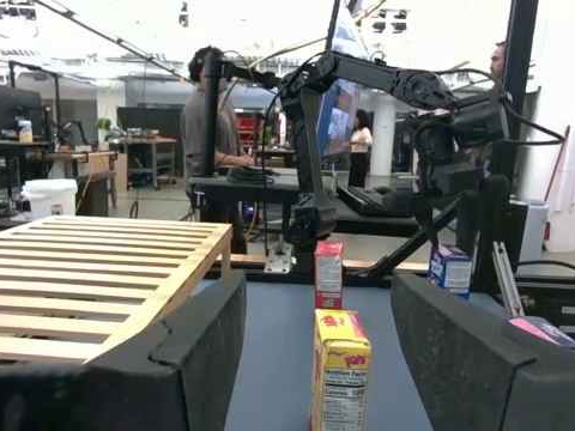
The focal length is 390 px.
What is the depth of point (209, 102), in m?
1.241
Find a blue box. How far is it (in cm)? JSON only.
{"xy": [451, 267], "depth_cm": 58.3}
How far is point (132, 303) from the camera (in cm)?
28.2
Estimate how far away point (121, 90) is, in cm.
549.1
